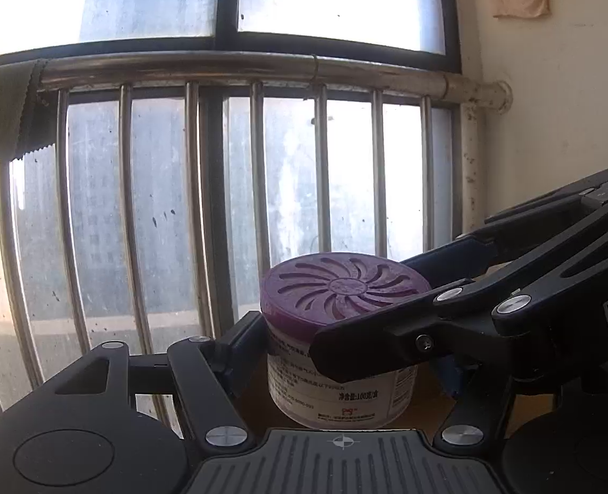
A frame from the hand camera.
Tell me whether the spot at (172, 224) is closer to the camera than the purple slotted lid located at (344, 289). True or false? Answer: False.
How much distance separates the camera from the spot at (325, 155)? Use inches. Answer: About 28.5 inches.
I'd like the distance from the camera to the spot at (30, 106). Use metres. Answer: About 0.520 metres.
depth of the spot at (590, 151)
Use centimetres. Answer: About 59.6 centimetres.
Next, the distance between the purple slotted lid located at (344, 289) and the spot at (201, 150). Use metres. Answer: About 0.609 metres.
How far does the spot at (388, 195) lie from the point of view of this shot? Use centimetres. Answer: About 79.4 centimetres.
